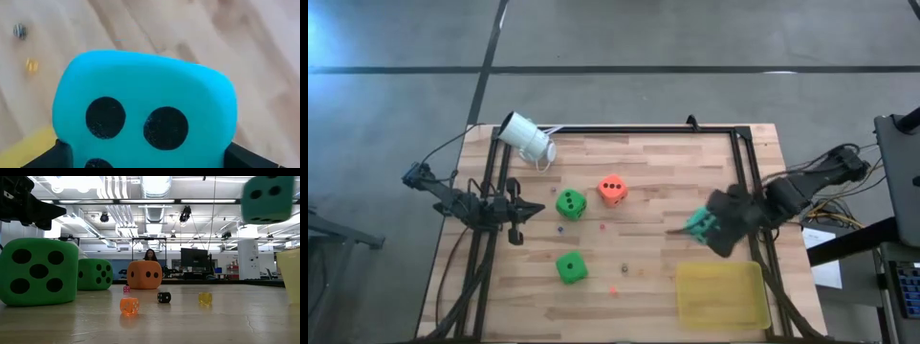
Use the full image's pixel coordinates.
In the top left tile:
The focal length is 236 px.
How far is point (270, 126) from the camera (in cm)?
30.6
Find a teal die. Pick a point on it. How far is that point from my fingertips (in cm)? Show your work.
Where the fingertips would meet: pixel (148, 151), depth ≈ 10.9 cm
Teal die: pixel (145, 145), depth ≈ 9.3 cm
Forward = object depth - fingertip depth = 9.3 - 10.9 = -1.6 cm
Right of the fingertips ≈ -0.3 cm
Down from the fingertips ≈ -0.5 cm
Straight-line distance = √(forward² + right² + down²) = √((-1.6)² + (-0.3)² + (-0.5)²) = 1.7 cm
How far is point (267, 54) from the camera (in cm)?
31.2
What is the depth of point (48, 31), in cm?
34.8
